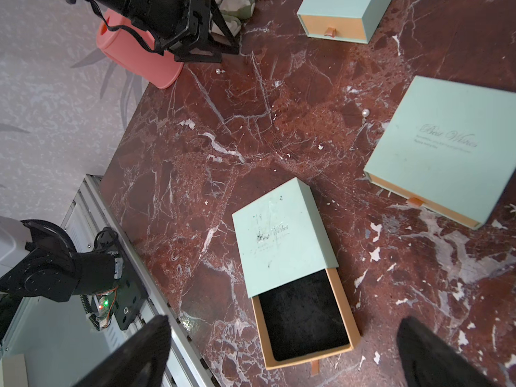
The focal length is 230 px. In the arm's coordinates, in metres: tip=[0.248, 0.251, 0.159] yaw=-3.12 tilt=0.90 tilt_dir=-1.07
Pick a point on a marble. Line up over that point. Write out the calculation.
Marble: pixel (265, 123)
Going straight down, the gripper lands at: (362, 295)
Offset right in the image ≈ -0.113 m
Offset up in the image ≈ 0.207 m
Image right, in the arm's axes = (cos(yaw), sin(yaw)) = (cos(-3.12), sin(-3.12)) = (-1.000, -0.022)
Image up, in the arm's axes = (-sin(yaw), cos(yaw)) = (0.022, -1.000)
Move = offset right * image right + offset up * image up = -0.113 * (-1.000, -0.022) + 0.207 * (0.022, -1.000) = (0.118, -0.205) m
New position = tip + move = (0.248, 0.251) + (0.118, -0.205) = (0.366, 0.046) m
Length of the move = sqrt(0.118^2 + (-0.205)^2) = 0.237 m
Lined up before the move (within 0.02 m)? 0.237 >= 0.02, so no
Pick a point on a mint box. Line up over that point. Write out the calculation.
Mint box: pixel (454, 141)
Going straight down, the gripper lands at: (362, 295)
Offset right in the image ≈ 0.087 m
Offset up in the image ≈ 0.110 m
Image right, in the arm's axes = (cos(yaw), sin(yaw)) = (cos(-3.12), sin(-3.12)) = (-1.000, -0.022)
Image up, in the arm's axes = (-sin(yaw), cos(yaw)) = (0.022, -1.000)
Move = offset right * image right + offset up * image up = 0.087 * (-1.000, -0.022) + 0.110 * (0.022, -1.000) = (-0.085, -0.112) m
New position = tip + move = (0.248, 0.251) + (-0.085, -0.112) = (0.163, 0.139) m
Length of the move = sqrt((-0.085)^2 + (-0.112)^2) = 0.141 m
Lined up before the move (within 0.02 m)? 0.141 >= 0.02, so no
